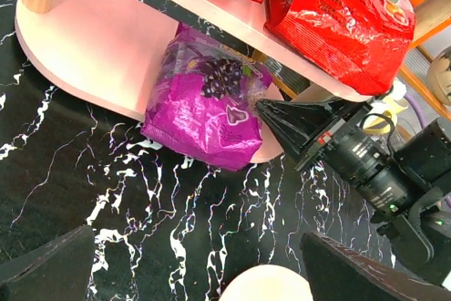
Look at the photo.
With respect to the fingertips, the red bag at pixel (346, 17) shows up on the right side of the frame.
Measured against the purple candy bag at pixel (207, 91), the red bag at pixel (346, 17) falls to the right in the image.
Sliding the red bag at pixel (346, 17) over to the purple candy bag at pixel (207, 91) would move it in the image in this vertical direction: down.
